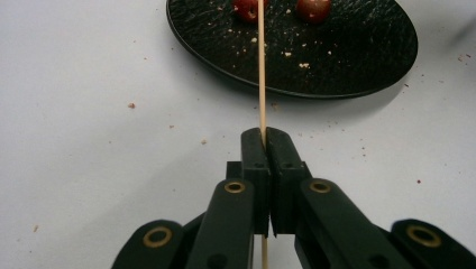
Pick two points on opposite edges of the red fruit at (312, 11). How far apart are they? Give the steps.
Physical span ~ 2.8 cm
Opposite edges: (296, 11), (329, 11)
Span in pixels = 329 - 296 = 33 px
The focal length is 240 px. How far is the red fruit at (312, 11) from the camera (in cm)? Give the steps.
Depth = focal length * physical span / span in pixels = 240 * 2.8 / 33 = 20.4 cm
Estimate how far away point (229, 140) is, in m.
0.154
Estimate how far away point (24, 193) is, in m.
0.126
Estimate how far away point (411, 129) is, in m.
0.172
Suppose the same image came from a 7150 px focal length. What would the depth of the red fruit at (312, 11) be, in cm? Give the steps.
Depth = focal length * physical span / span in pixels = 7150 * 2.8 / 33 = 606.7 cm
